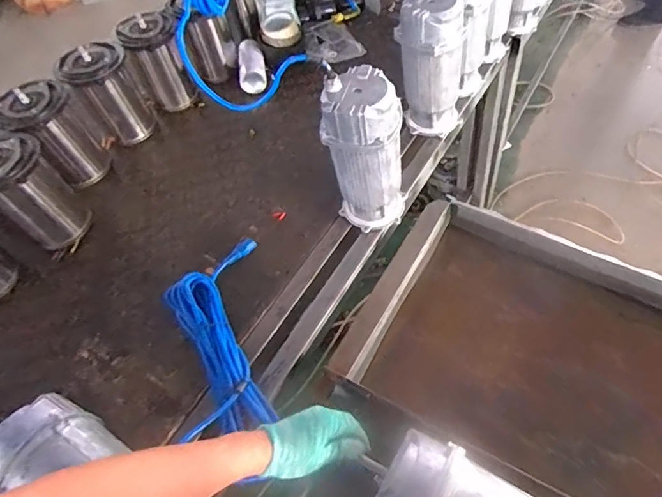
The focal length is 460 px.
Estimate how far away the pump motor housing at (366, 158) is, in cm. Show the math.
Endpoints: (362, 64), (364, 232)
Real span ≈ 31.1 cm
Span in pixels = √((364 - 362)² + (232 - 64)²) = 168 px
Distance from the camera = focal length · real span / span in pixels = 460 · 31.1 / 168 = 85.2 cm
